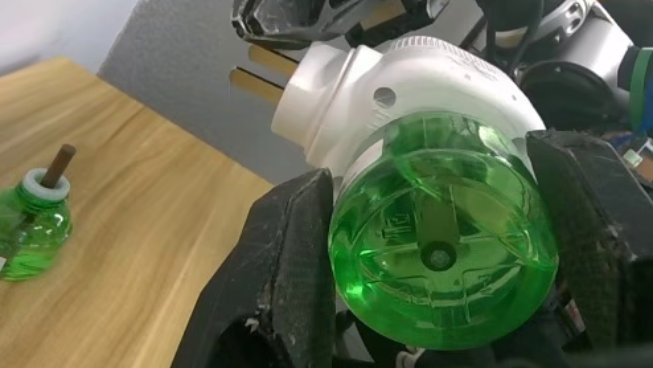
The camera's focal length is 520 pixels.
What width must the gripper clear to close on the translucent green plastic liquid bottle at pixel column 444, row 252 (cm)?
Something like 4.0 centimeters.

